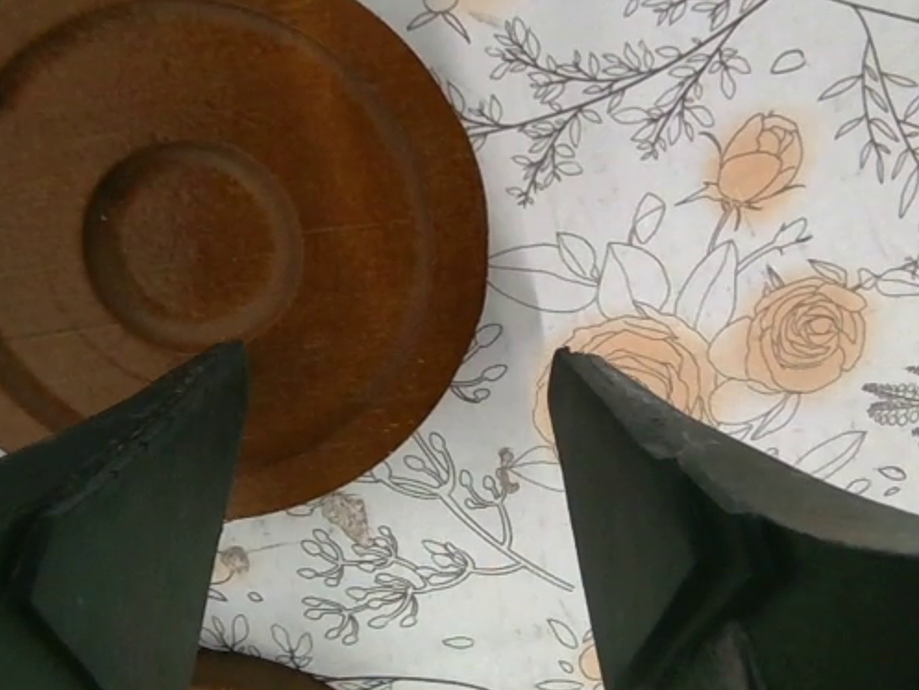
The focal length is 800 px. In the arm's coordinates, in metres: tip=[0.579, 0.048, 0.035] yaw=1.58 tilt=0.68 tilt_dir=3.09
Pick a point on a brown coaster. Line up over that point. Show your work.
Brown coaster: pixel (189, 180)
Where the gripper would land: (395, 359)
Offset right in the image ≈ -0.039 m
Offset up in the image ≈ 0.034 m
Image right, in the arm's axes = (cos(yaw), sin(yaw)) = (cos(1.58), sin(1.58)) = (-0.009, 1.000)
Image up, in the arm's axes = (-sin(yaw), cos(yaw)) = (-1.000, -0.009)
Move = offset right · image right + offset up · image up = -0.039 · (-0.009, 1.000) + 0.034 · (-1.000, -0.009) = (-0.034, -0.039) m
New position = tip + move = (0.579, 0.048) + (-0.034, -0.039) = (0.545, 0.009) m
Distance to move = √((-0.034)² + (-0.039)²) = 0.052 m
Lined up to begin with (within 0.02 m)? 0.052 ≥ 0.02, so no
